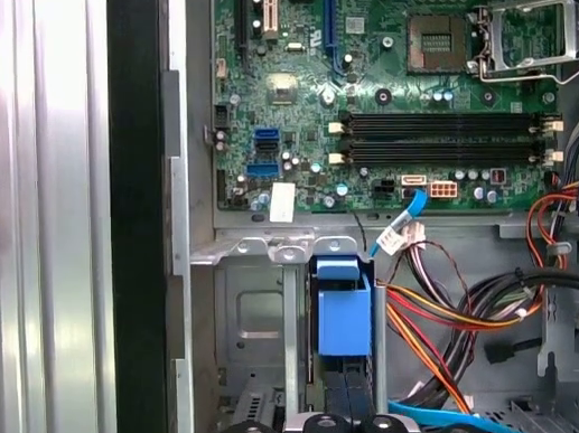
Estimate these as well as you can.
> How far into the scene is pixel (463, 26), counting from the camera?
approximately 0.307 m
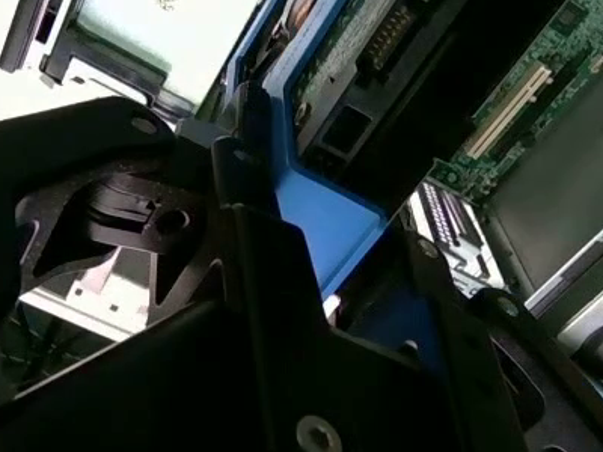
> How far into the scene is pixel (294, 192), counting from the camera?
approximately 0.126 m
